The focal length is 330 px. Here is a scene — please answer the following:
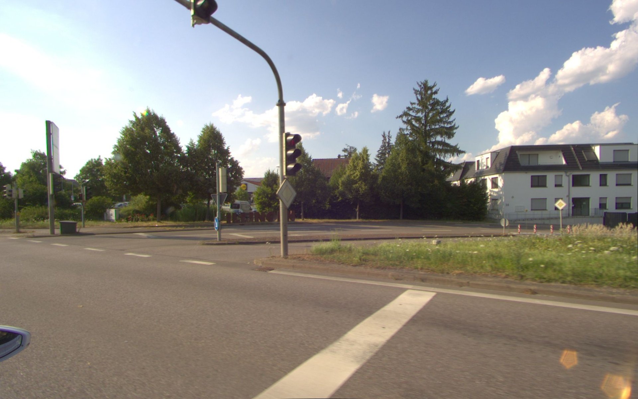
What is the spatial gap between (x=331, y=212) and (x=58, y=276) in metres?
34.4

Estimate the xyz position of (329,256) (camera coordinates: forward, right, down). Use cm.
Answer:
(870, 27, 130)

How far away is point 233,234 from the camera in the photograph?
67.4 feet

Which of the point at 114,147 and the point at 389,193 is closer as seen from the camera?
the point at 114,147

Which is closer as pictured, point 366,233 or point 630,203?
point 366,233

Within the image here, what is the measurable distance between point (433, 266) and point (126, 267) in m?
7.69

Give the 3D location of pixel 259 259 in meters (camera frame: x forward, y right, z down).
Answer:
(9.10, -1.67, 1.45)

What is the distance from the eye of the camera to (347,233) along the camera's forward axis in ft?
78.7

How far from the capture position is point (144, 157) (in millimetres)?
31035

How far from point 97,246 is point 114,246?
2.47 ft

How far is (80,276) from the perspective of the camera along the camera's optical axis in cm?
745

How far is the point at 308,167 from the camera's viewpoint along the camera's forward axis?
3544cm

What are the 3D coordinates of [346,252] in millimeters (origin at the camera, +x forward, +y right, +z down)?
(9123, 750, 1265)

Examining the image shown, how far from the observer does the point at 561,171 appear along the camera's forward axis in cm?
4220

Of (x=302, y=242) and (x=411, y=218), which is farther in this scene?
(x=411, y=218)

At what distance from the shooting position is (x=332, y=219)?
40.7m

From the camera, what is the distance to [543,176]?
4258 centimetres

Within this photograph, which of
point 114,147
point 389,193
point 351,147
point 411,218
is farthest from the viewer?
point 351,147

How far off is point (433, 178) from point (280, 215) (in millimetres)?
19322

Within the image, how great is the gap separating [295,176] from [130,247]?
8300mm

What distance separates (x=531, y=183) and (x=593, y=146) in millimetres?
10274

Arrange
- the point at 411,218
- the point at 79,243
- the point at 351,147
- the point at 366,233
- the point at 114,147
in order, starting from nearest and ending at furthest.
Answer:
the point at 79,243, the point at 366,233, the point at 114,147, the point at 411,218, the point at 351,147

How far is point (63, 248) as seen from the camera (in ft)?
42.0
